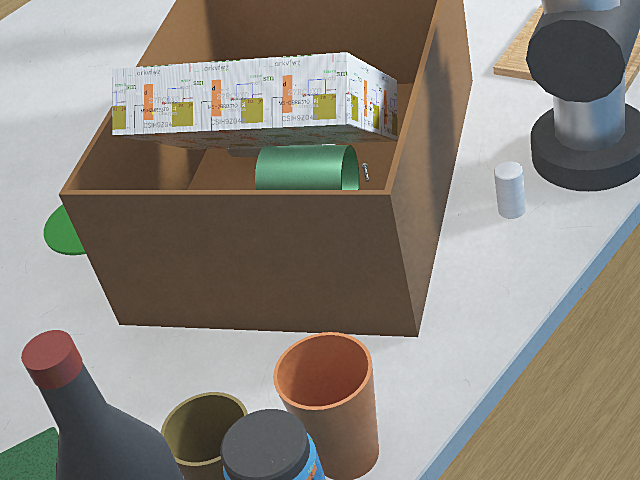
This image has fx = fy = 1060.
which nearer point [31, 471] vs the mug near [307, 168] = point [31, 471]
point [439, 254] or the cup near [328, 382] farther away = point [439, 254]
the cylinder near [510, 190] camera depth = 102 cm
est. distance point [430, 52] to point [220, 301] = 30 cm
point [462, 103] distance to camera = 117 cm
